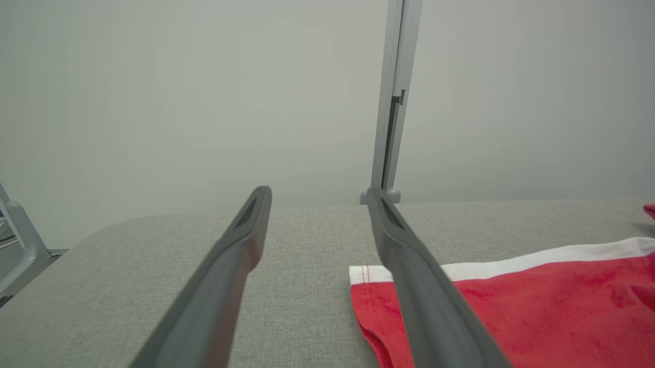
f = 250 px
**Question:** What's the distance to the spot at (467, 137) from the camera position? Tell me briefly.
**Answer:** It's 0.64 m away.

**Question:** If you stretched a string from the spot at (444, 96) straight to the spot at (461, 88), how long would it be? Tell me briefly.
**Answer:** It comes to 0.04 m.

**Question:** In this picture, how far from the camera is the spot at (349, 352)? Tell me briefly.
**Answer:** The spot at (349, 352) sits about 0.19 m away.

**Question:** Length of the straight line joining the spot at (349, 352) and the spot at (152, 272)? Tell me briefly.
**Answer:** I get 0.23 m.

**Question:** Identify whichever of the spot at (152, 272) and the spot at (192, 118) lies farther from the camera. Tell me briefly.
**Answer:** It's the spot at (192, 118).

**Question:** For this image, determine the depth of the spot at (150, 122). Tell me briefly.
**Answer:** 0.59 m or so.

**Question:** Determine the distance from the spot at (467, 137) to the spot at (192, 118). Tell me briefly.
**Answer:** That's roughly 0.68 m.

